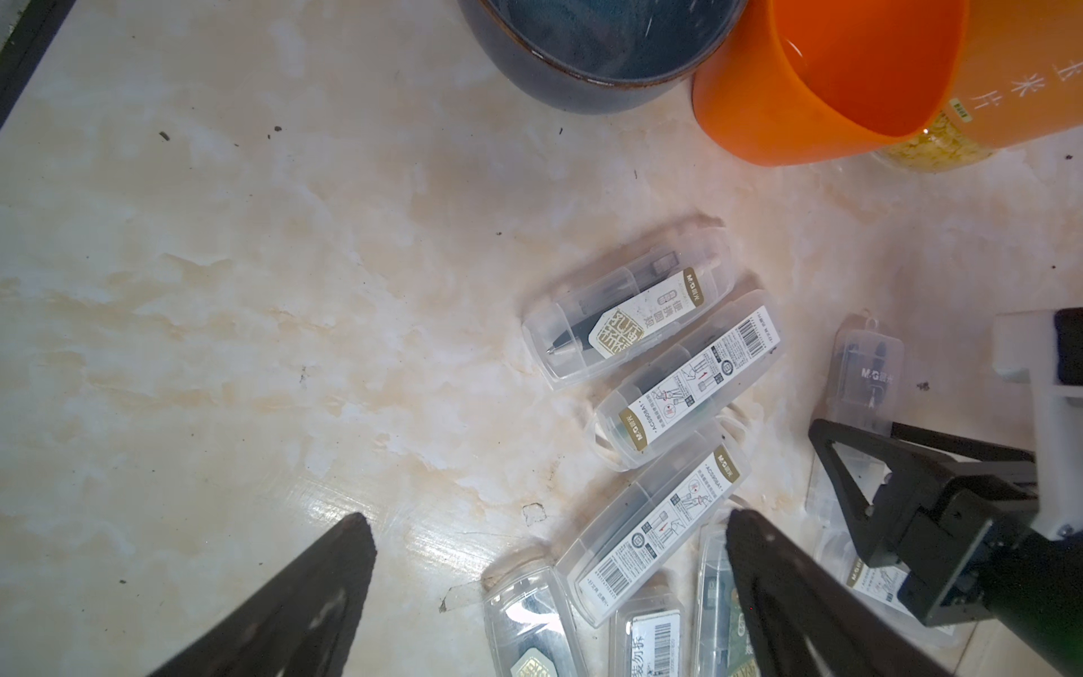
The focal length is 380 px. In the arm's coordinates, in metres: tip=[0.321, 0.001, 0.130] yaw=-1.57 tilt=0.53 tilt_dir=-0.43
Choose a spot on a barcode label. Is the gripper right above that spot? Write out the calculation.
Barcode label: pixel (750, 334)
Spot straight below the gripper: (496, 423)
Offset right in the image ≈ 0.149 m
Offset up in the image ≈ 0.045 m
Image right, in the arm's axes = (cos(yaw), sin(yaw)) = (cos(-1.57), sin(-1.57)) = (0.001, -1.000)
Image up, in the arm's axes = (-sin(yaw), cos(yaw)) = (1.000, 0.001)
Move = offset right × image right + offset up × image up = 0.149 × (0.001, -1.000) + 0.045 × (1.000, 0.001) = (0.045, -0.149) m
Goal = tip + move = (0.321, 0.001) + (0.045, -0.149) = (0.366, -0.148) m
Length of the move = √(0.045² + (-0.149)²) = 0.156 m
Lined up (within 0.02 m)? 0.156 ≥ 0.02, so no
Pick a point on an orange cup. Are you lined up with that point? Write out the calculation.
Orange cup: pixel (795, 95)
Spot straight below the gripper: (496, 423)
Offset right in the image ≈ 0.123 m
Offset up in the image ≈ 0.145 m
Image right, in the arm's axes = (cos(yaw), sin(yaw)) = (cos(-1.57), sin(-1.57)) = (0.001, -1.000)
Image up, in the arm's axes = (-sin(yaw), cos(yaw)) = (1.000, 0.001)
Move = offset right × image right + offset up × image up = 0.123 × (0.001, -1.000) + 0.145 × (1.000, 0.001) = (0.145, -0.123) m
Goal = tip + move = (0.321, 0.001) + (0.145, -0.123) = (0.466, -0.122) m
Length of the move = √(0.145² + (-0.123)²) = 0.190 m
Lined up (within 0.02 m)? 0.190 ≥ 0.02, so no
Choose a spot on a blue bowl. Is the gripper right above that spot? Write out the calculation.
Blue bowl: pixel (592, 55)
Spot straight below the gripper: (496, 423)
Offset right in the image ≈ 0.052 m
Offset up in the image ≈ 0.190 m
Image right, in the arm's axes = (cos(yaw), sin(yaw)) = (cos(-1.57), sin(-1.57)) = (0.001, -1.000)
Image up, in the arm's axes = (-sin(yaw), cos(yaw)) = (1.000, 0.001)
Move = offset right × image right + offset up × image up = 0.052 × (0.001, -1.000) + 0.190 × (1.000, 0.001) = (0.190, -0.052) m
Goal = tip + move = (0.321, 0.001) + (0.190, -0.052) = (0.511, -0.051) m
Length of the move = √(0.190² + (-0.052)²) = 0.197 m
Lined up (within 0.02 m)? 0.197 ≥ 0.02, so no
